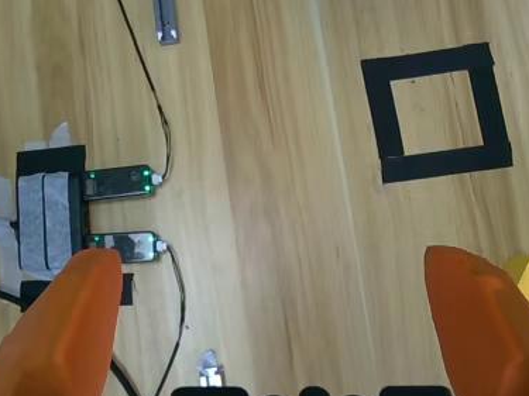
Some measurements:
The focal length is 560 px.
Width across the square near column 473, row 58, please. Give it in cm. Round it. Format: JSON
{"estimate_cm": 10}
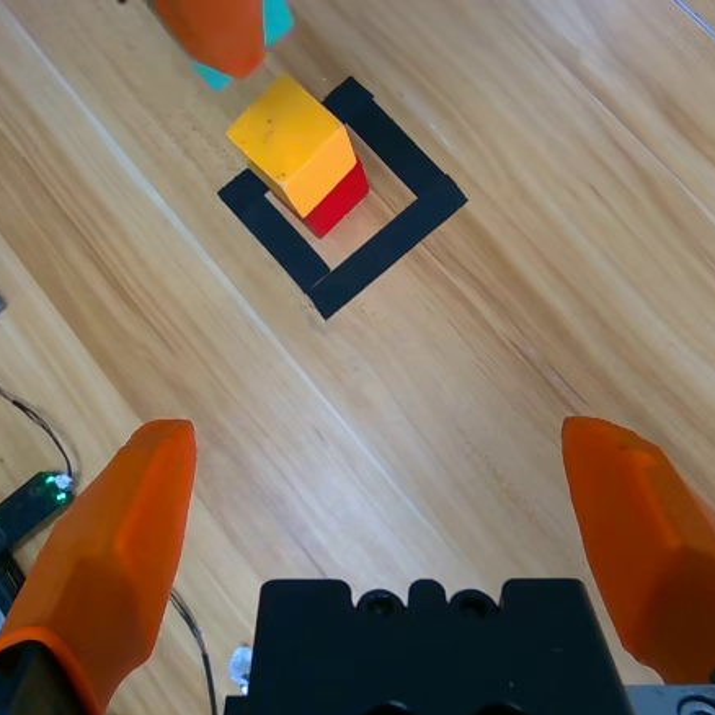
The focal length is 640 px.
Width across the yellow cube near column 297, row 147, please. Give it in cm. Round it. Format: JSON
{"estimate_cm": 5}
